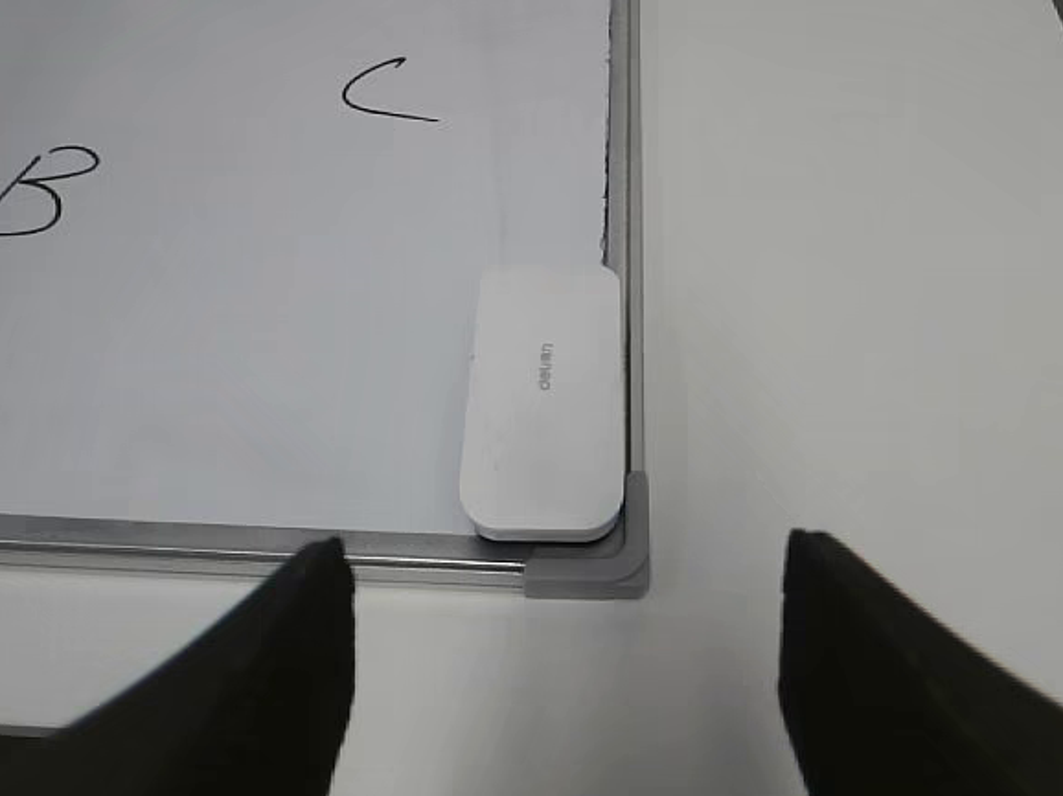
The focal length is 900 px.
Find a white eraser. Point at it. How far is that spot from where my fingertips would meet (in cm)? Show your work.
Where the fingertips would meet: pixel (565, 596), depth ≈ 12.1 cm
White eraser: pixel (543, 464), depth ≈ 32.9 cm
Forward = object depth − fingertip depth = 32.9 − 12.1 = 20.8 cm
Right of the fingertips ≈ -1.0 cm
Down from the fingertips ≈ -0.5 cm
Distance = √(forward² + right² + down²) = √(20.8² + (-1.0)² + (-0.5)²) = 20.8 cm
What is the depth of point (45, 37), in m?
0.518
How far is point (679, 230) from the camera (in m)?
0.445
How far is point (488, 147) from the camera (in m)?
0.470
